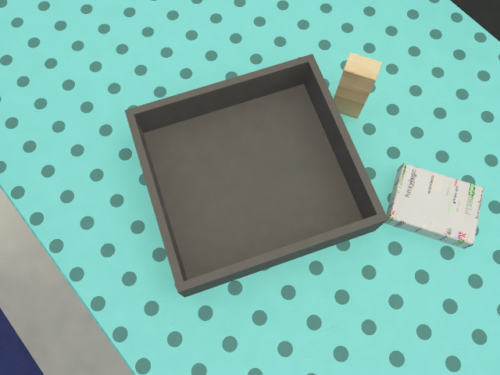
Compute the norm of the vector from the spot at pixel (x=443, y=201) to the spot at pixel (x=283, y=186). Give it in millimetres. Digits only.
147
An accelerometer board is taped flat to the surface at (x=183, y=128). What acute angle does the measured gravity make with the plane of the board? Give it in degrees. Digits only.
90
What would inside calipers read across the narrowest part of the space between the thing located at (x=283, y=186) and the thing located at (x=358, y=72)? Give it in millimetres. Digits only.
8
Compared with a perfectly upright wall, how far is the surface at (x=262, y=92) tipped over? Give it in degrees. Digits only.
1
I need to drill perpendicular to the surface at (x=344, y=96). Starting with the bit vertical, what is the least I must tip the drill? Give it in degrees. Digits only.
90
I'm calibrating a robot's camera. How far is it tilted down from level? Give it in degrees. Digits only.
71
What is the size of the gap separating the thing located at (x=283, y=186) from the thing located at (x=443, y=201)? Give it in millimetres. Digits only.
11
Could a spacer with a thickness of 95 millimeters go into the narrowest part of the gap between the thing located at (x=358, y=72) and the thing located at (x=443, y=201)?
no
